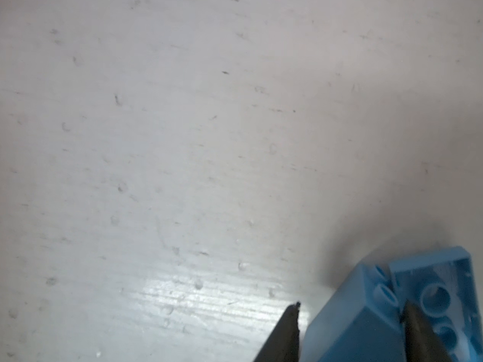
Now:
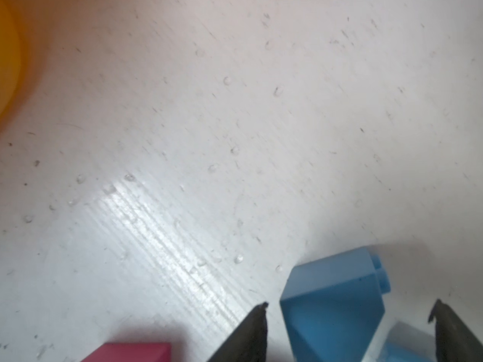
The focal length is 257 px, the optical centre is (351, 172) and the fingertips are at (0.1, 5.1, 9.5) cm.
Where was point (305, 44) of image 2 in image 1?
[109, 30]
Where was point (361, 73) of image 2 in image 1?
[184, 14]
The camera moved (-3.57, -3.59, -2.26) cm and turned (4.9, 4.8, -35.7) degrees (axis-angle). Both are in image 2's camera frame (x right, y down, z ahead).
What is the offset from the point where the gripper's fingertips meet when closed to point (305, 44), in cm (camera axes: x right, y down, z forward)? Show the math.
Match in image 1: (109, 30)
Lens distortion: small
Without the rotation = (109, 30) rotated by (-4.9, -4.8, 35.7) degrees = (211, -70)
Parallax in y = -70 − 44 = -114 px
Pixels from centre = -70 − 172 = -242 px
Depth = (focal length × move down − pixels from centre × move ahead) ÷ parallax = (257 × (-3.59) − (-242) × (-2.26)) ÷ (-114) = (-922.63 − 546.92) ÷ (-114) = -1469.55 ÷ (-114) = 12.9 cm
Right of the camera ≈ -2.3 cm
Down from the camera ≈ -6.0 cm
Offset = (right, down, depth) − fingertips = (-2.3, -6.0, 12.9) − (0.1, 5.1, 9.5) = (-2.4, -11.1, 3.4) cm
Is that point where the fingertips would close? no
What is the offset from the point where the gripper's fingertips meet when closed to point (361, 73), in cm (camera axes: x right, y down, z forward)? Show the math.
Match in image 1: (184, 14)
Lens distortion: small
Without the rotation = (184, 14) rotated by (-4.9, -4.8, 35.7) degrees = (282, -35)
Parallax in y = -35 − 73 = -108 px
Pixels from centre = -35 − 172 = -207 px
Depth = (focal length × move down − pixels from centre × move ahead) ÷ parallax = (257 × (-3.59) − (-207) × (-2.26)) ÷ (-108) = (-922.63 − 467.82) ÷ (-108) = -1390.45 ÷ (-108) = 12.9 cm
Right of the camera ≈ 0.5 cm
Down from the camera ≈ -4.6 cm
Offset = (right, down, depth) − fingertips = (0.5, -4.6, 12.9) − (0.1, 5.1, 9.5) = (0.4, -9.7, 3.4) cm
Is that point where the fingertips would close? no
